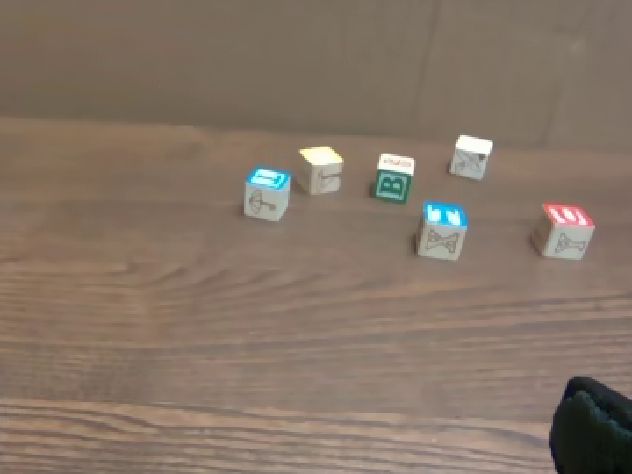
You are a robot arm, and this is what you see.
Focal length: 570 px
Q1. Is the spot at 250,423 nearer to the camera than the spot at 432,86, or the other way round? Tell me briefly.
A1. The spot at 250,423, it seems.

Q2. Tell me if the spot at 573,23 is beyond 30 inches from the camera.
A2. no

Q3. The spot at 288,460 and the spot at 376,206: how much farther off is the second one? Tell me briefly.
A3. 8.5 inches, approximately.

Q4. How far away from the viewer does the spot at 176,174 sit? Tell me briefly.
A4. Maybe 19.8 inches.

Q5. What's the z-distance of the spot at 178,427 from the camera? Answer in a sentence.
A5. I'd estimate 11.1 inches.

